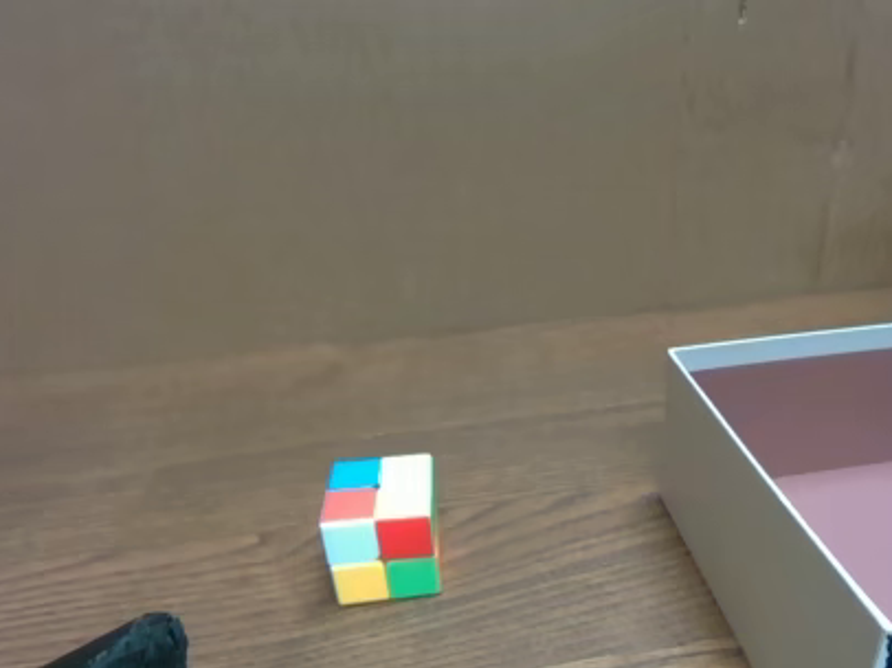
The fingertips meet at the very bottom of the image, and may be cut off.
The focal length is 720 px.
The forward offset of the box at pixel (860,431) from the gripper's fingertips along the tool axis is 0.289m.
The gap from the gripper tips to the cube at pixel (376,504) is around 0.241m.
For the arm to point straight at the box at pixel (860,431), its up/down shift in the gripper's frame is 0.125m down.
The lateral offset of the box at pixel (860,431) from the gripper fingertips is 0.185m to the right.
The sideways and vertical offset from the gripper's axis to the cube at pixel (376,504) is 0.073m to the left and 0.114m down.
